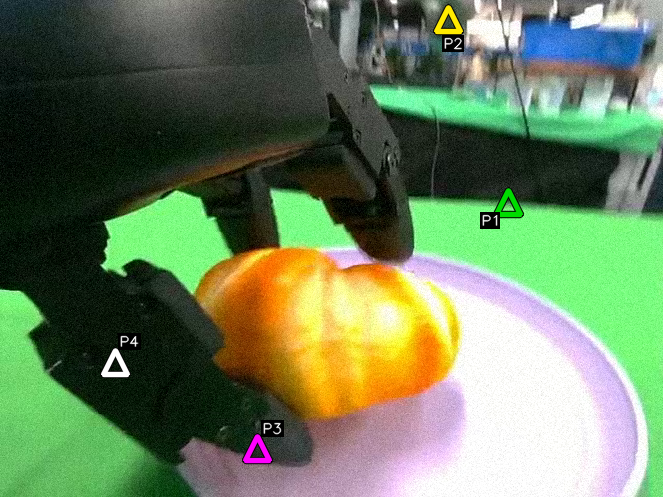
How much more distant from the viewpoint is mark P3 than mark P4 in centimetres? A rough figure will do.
Around 3 cm.

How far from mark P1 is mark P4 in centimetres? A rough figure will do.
Around 91 cm.

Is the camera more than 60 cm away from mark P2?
Yes.

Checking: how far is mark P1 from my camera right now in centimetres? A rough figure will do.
Around 88 cm.

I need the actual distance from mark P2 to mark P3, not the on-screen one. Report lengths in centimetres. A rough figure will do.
Around 163 cm.

